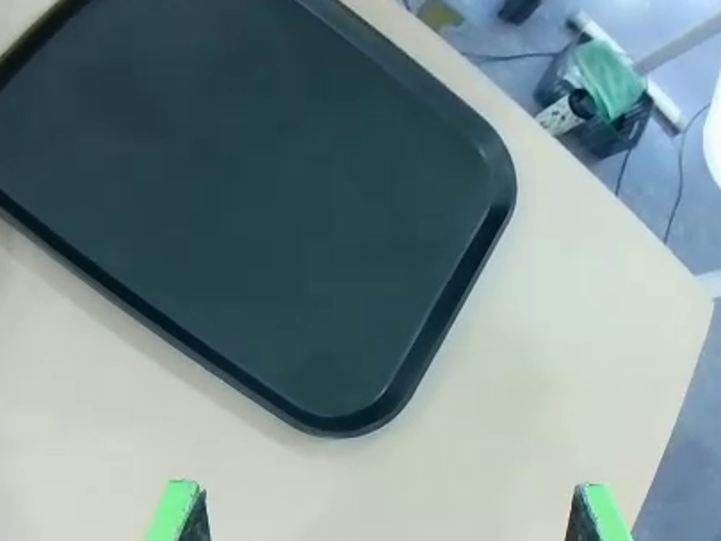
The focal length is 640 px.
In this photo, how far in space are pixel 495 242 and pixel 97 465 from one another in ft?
1.01

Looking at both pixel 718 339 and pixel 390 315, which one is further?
pixel 718 339

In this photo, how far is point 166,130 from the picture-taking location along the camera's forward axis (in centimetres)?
39.7

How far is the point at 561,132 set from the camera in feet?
5.51

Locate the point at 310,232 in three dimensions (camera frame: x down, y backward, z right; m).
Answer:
(-0.025, -0.420, -0.033)

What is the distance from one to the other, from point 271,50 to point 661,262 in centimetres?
38.6

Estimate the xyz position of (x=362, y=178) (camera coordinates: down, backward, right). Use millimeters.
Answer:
(-64, -443, 1)

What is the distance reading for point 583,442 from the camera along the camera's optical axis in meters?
0.48

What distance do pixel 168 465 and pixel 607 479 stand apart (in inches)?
13.57

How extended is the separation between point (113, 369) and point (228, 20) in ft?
0.82

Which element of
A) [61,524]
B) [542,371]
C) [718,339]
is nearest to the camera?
[61,524]

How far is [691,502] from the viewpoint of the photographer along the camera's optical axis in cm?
165.8

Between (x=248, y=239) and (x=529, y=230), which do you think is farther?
(x=529, y=230)

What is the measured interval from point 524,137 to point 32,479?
1.435ft

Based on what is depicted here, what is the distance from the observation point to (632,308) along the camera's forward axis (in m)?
0.52

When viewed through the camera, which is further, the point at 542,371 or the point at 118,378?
the point at 542,371

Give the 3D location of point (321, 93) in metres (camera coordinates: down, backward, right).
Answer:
(-0.125, -0.444, -0.028)

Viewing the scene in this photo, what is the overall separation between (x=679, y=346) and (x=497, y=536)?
255 mm

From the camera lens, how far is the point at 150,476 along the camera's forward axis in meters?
0.36

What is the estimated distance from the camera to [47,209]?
0.36 m

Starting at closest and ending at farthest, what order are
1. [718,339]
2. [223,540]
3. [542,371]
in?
[223,540]
[542,371]
[718,339]

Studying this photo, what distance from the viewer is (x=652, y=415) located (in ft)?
1.68

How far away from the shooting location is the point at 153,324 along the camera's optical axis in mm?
358
